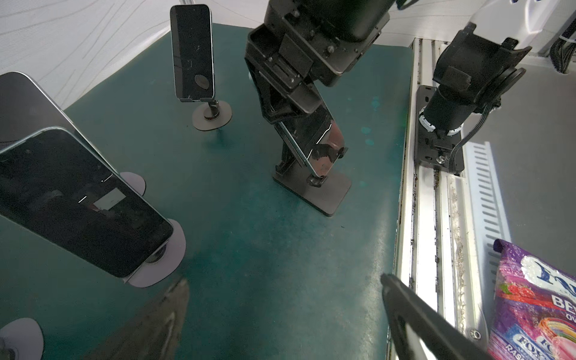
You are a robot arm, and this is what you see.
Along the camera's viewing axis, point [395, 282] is 87 mm out.
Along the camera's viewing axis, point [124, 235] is 206 mm out.
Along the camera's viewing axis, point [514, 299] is 209 mm out.
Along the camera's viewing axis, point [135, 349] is 62 mm out.
